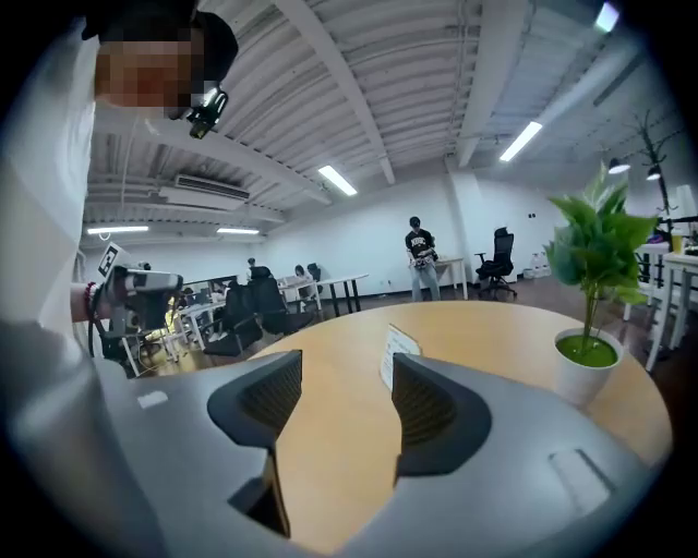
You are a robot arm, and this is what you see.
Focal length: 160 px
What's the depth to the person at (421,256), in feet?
about 8.6 ft
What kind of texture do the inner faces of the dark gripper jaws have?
Ridged or grid-like
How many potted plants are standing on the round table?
One
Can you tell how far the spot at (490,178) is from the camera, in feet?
about 9.2 ft
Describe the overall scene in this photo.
A gripper with two dark jaws reaches over a light wooden round table in a large, open office with white walls and a beamed white ceiling. A potted green plant and a small white upright card are on the table. People, desks and black office chairs are visible in the background, and someone wearing a dark cap leans in from the left.
